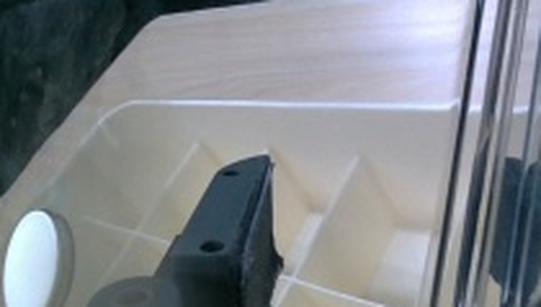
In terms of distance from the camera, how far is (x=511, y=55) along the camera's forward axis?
8.2cm

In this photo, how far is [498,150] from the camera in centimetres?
8.1

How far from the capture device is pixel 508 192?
0.264 feet

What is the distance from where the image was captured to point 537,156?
8.0 cm

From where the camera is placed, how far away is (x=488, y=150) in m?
0.082

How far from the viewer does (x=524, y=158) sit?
0.263 ft
